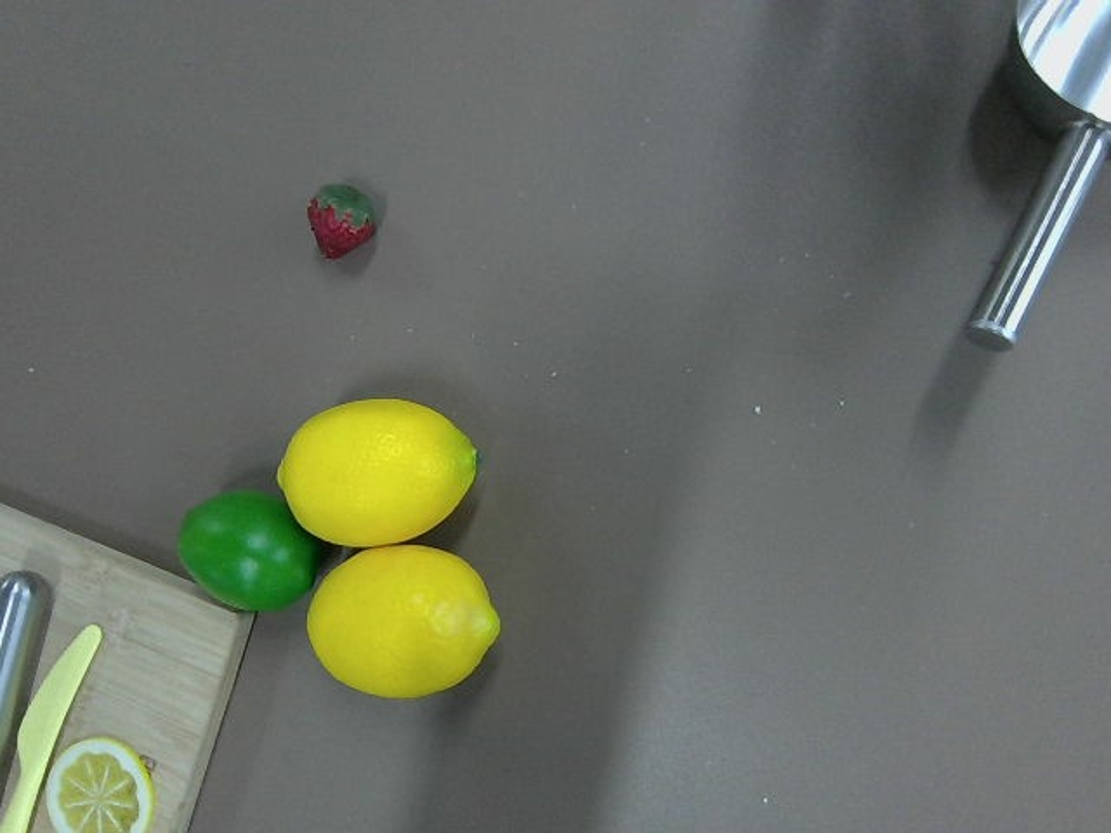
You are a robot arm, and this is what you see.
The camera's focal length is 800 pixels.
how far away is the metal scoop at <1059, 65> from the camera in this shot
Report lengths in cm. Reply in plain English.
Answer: It's roughly 32.1 centimetres from the lens.
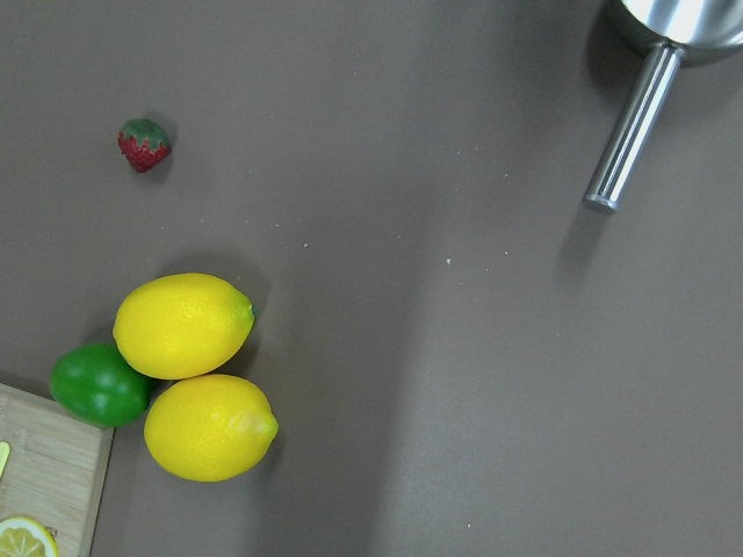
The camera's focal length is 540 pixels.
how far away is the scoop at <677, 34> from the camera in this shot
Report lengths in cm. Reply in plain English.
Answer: It's roughly 28.4 centimetres from the lens.
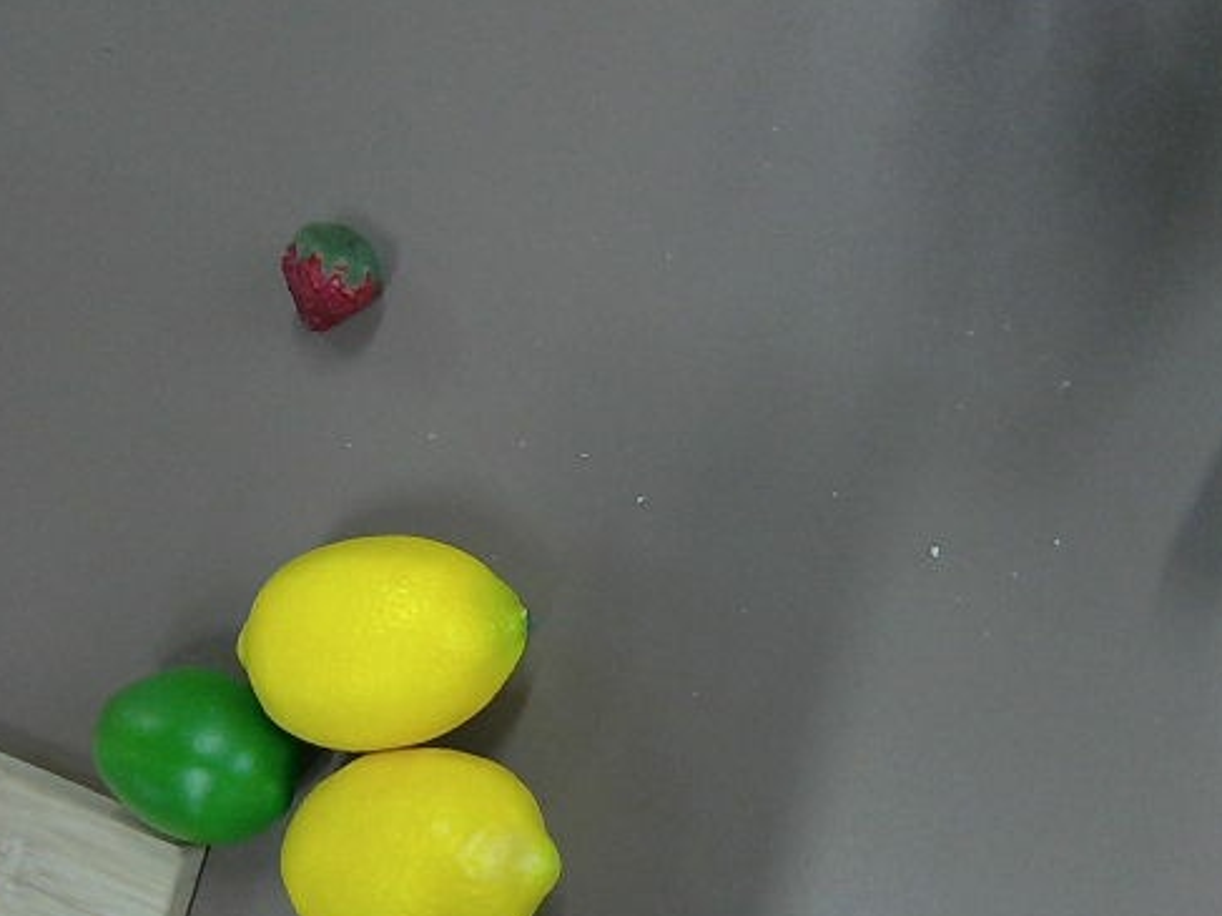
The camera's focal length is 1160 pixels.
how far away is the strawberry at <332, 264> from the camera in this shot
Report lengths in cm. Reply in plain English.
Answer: It's roughly 38.4 centimetres from the lens.
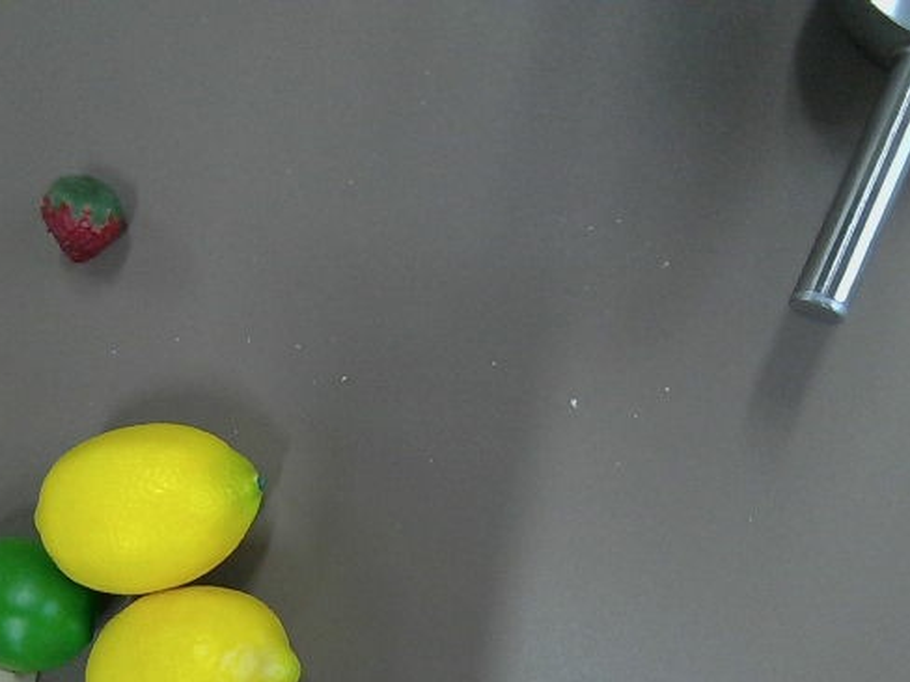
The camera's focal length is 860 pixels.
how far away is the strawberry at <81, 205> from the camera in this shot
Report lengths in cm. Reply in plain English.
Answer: It's roughly 35.5 centimetres from the lens.
